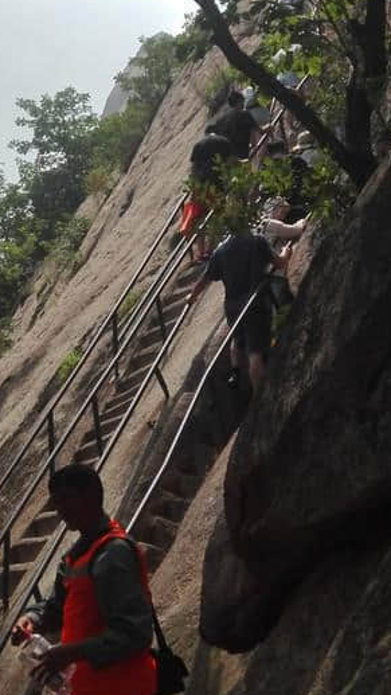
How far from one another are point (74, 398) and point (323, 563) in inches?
292

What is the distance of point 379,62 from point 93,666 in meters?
4.71

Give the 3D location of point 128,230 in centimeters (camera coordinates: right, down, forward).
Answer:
(-94, -164, 1717)

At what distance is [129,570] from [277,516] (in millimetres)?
877

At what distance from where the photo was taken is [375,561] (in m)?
4.81

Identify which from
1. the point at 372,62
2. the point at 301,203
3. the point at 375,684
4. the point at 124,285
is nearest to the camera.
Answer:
the point at 375,684

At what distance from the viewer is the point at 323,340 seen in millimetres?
5292

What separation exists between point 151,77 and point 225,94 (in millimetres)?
6421

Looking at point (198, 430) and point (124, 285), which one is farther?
point (124, 285)

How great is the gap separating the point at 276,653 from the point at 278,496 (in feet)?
2.07

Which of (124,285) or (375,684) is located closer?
(375,684)

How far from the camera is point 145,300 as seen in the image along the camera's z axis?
11793 millimetres

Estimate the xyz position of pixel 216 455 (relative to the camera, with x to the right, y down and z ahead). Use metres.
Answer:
(0.16, 0.78, 9.24)

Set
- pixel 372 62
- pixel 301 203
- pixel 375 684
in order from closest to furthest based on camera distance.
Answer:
pixel 375 684
pixel 372 62
pixel 301 203

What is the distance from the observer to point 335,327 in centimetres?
522

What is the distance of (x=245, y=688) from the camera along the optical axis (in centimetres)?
531

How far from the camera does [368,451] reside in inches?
186

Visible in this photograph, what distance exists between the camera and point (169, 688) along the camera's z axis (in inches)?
182

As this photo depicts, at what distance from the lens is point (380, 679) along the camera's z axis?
13.4 ft

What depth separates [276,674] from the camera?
513 centimetres

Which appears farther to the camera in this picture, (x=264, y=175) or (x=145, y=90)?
(x=145, y=90)

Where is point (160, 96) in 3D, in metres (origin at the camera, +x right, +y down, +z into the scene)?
(-0.64, -4.69, 22.66)

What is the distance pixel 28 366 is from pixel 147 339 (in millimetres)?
3368
